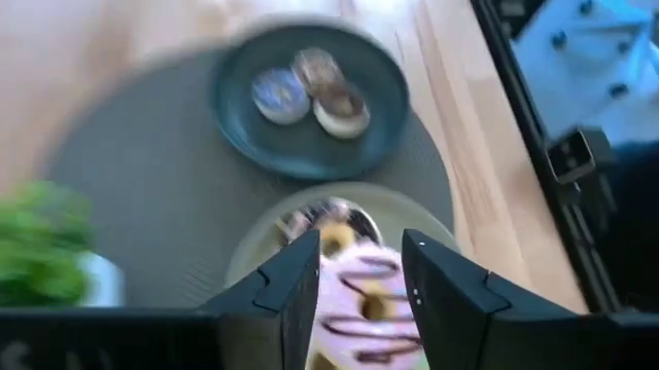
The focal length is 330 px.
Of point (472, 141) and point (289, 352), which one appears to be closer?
point (289, 352)

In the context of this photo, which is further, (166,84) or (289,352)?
(166,84)

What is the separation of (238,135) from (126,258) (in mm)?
132

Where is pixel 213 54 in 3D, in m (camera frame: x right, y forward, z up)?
(-0.127, 0.355, 0.143)

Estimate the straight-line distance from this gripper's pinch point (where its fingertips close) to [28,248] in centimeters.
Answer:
15.2

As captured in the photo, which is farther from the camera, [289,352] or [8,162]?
[8,162]

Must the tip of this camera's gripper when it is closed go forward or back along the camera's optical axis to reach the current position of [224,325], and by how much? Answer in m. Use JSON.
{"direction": "back", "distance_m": 0.075}

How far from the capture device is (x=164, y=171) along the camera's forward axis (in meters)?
0.290

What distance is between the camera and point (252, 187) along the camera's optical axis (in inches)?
11.51

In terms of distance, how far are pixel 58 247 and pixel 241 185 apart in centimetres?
14.6

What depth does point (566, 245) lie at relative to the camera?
1.014 ft

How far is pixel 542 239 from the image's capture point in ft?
1.001

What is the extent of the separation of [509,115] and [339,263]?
0.280 metres

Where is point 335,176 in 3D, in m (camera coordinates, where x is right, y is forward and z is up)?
(0.002, 0.280, 0.010)

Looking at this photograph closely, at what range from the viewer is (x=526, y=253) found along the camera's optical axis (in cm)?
29.7

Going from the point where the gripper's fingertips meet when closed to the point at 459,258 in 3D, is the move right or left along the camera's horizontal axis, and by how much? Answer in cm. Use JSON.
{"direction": "right", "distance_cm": 2.2}

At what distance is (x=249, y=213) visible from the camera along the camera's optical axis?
0.282m

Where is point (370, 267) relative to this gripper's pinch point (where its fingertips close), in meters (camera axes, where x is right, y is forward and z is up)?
(0.013, 0.099, -0.031)

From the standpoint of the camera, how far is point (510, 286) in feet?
0.222

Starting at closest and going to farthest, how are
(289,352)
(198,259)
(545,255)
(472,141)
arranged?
(289,352) < (198,259) < (545,255) < (472,141)

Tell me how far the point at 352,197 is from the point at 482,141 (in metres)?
0.162

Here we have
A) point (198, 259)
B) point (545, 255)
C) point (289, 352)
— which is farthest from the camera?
point (545, 255)

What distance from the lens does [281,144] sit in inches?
11.86

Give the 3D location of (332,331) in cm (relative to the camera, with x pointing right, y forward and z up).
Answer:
(0.0, 20.6, -8.9)

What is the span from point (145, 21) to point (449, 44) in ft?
1.166

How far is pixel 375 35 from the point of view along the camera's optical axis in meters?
0.399

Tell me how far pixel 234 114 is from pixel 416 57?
22.5cm
